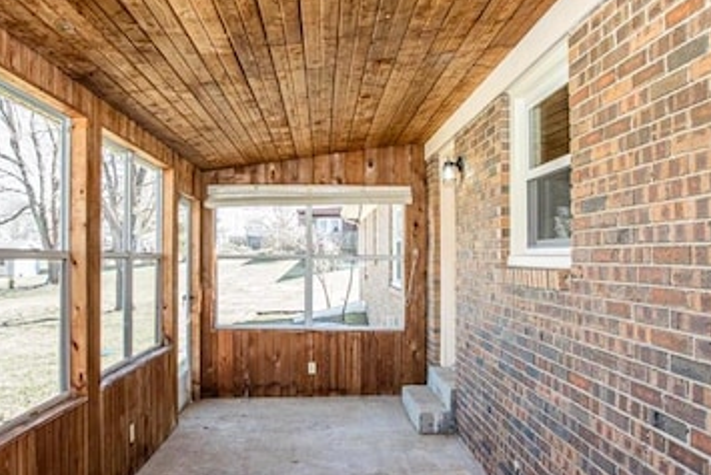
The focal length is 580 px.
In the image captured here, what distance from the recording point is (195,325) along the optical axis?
19.8 ft

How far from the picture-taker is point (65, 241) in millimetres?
2984

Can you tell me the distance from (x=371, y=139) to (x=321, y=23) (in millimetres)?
3159

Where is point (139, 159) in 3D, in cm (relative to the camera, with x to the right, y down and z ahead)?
(-166, -60, 436)

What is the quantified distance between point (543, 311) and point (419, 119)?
2.50 meters

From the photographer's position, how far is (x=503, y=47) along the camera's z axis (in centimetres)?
332

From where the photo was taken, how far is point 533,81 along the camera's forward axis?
3.35 metres

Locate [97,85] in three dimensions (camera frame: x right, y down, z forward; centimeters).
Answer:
(-140, -82, 305)

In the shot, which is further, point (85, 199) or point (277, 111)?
point (277, 111)

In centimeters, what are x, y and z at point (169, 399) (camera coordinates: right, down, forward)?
(-157, 136, 472)

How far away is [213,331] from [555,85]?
14.4 ft

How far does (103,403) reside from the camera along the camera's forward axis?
3.26 meters

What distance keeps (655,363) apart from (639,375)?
0.11 m

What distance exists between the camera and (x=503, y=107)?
3.76m

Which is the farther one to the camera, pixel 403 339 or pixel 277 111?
pixel 403 339

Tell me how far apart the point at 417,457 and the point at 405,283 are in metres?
2.34

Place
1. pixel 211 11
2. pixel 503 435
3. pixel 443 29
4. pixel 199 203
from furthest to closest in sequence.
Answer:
pixel 199 203
pixel 503 435
pixel 443 29
pixel 211 11

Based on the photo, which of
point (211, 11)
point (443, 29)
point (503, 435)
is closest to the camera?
point (211, 11)

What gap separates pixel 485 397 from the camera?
3987 mm

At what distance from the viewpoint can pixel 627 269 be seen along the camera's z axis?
220 cm

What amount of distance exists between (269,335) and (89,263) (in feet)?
10.9

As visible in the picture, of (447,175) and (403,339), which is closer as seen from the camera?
(447,175)

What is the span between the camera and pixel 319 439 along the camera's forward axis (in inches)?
183
